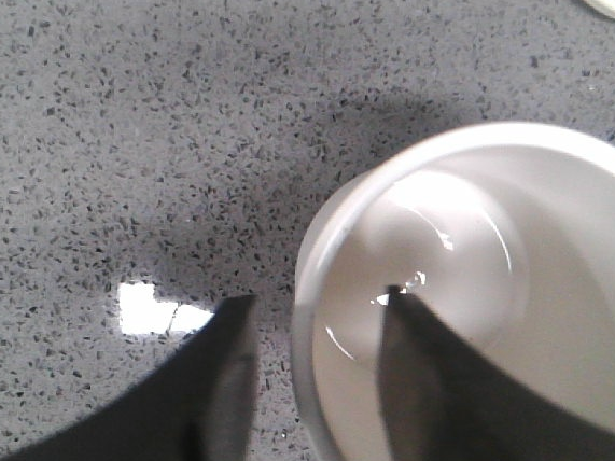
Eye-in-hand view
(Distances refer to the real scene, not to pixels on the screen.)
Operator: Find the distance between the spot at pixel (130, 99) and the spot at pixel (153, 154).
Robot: 2.1 cm.
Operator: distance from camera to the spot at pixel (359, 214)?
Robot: 10.8 cm.
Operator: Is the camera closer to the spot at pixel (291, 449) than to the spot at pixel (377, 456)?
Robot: No.
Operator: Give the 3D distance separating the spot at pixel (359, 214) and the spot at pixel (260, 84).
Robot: 9.9 cm.
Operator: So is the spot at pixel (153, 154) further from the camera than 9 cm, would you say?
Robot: Yes.
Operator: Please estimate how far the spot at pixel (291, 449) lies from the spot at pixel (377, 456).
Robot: 7.4 cm.
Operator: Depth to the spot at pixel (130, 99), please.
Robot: 18.7 cm.
